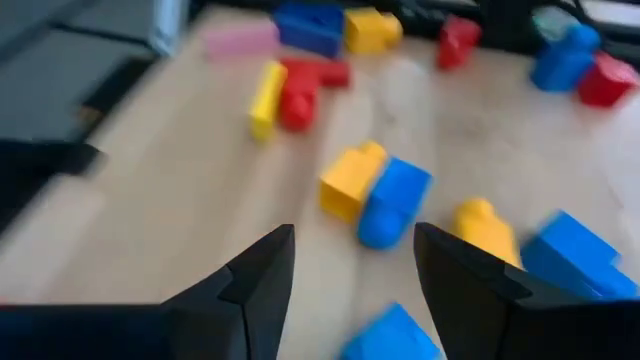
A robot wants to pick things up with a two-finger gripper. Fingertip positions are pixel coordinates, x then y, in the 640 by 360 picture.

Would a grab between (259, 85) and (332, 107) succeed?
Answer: Yes

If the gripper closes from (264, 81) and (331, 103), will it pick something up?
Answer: Yes

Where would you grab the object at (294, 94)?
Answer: [[241, 114], [329, 92]]

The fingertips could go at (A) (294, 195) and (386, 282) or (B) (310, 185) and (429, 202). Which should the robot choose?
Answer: B

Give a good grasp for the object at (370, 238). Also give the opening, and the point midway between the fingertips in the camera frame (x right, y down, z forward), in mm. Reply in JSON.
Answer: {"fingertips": [[324, 166], [427, 237]], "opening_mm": 90, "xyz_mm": [35, 13, 233]}

